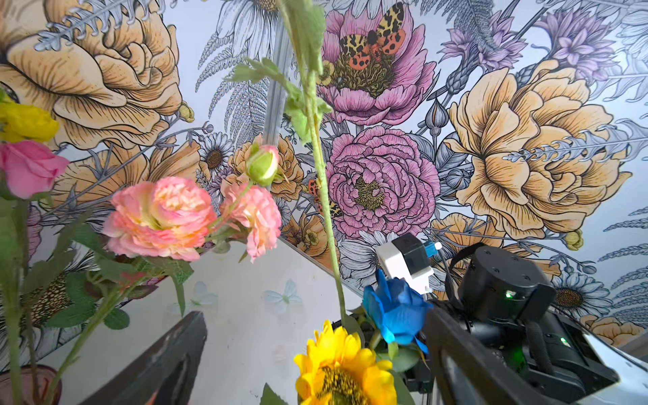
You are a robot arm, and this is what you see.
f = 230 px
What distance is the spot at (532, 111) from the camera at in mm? It's 458 mm away.
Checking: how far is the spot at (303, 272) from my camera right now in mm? 764 mm, roughly.
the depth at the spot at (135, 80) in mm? I'd say 393 mm.
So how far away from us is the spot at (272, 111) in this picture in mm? 715 mm from the camera.
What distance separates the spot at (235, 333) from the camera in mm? It's roughly 565 mm from the lens.
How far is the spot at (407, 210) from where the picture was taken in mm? 654 mm from the camera.
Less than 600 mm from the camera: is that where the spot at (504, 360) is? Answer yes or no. yes
